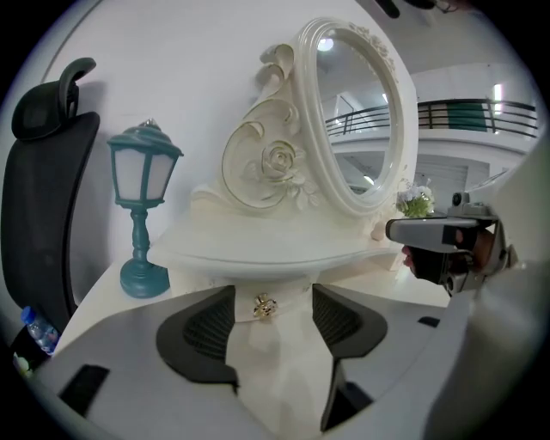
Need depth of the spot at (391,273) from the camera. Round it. About 32 centimetres
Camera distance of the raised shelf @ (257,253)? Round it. About 10 centimetres
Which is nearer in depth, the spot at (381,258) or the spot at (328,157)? The spot at (328,157)
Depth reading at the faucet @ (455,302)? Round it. Not found
